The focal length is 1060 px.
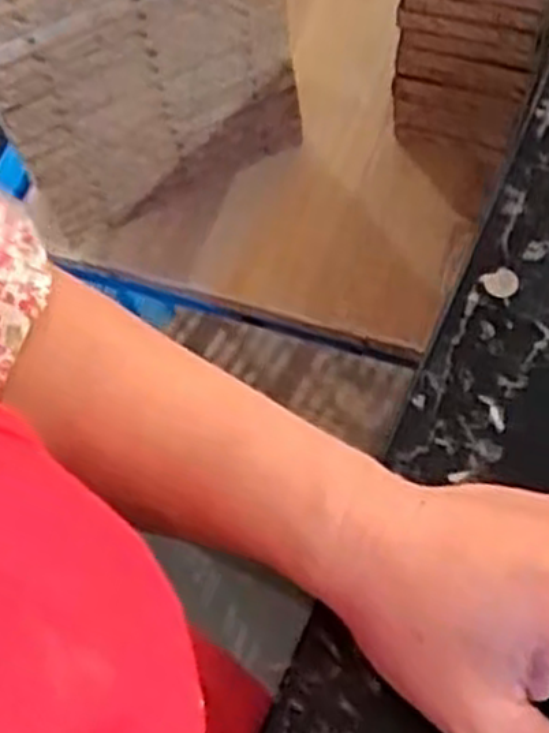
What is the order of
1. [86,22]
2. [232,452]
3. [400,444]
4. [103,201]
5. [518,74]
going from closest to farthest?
[232,452], [400,444], [86,22], [518,74], [103,201]

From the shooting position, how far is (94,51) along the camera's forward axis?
619mm

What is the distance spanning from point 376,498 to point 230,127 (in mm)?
451

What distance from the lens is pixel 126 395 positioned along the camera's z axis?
36.1 cm

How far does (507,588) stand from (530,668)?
2.5cm

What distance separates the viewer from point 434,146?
2.481 feet

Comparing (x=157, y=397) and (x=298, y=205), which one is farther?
(x=298, y=205)

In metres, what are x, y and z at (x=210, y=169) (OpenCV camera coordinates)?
(-0.045, -0.141, 0.764)

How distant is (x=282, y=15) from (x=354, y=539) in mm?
434

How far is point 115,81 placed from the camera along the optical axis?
64.7 centimetres

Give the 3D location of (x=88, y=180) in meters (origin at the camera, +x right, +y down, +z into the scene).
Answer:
(-0.123, -0.124, 0.716)

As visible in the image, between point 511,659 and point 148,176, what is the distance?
50.9 centimetres

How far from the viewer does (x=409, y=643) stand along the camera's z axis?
32.6cm

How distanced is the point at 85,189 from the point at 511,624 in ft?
1.635

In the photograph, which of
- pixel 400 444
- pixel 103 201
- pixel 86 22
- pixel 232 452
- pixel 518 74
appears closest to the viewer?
pixel 232 452

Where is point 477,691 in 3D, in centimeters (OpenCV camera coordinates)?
(6.2, 9.9, 31.9)

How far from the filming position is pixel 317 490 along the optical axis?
0.338m

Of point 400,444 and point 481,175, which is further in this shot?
point 481,175

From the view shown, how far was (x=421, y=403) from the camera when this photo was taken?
0.405 m

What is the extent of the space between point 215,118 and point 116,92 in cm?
8.9

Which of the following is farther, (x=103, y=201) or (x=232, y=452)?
(x=103, y=201)

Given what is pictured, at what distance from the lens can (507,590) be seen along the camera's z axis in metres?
0.312

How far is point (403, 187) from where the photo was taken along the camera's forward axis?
2.503 feet
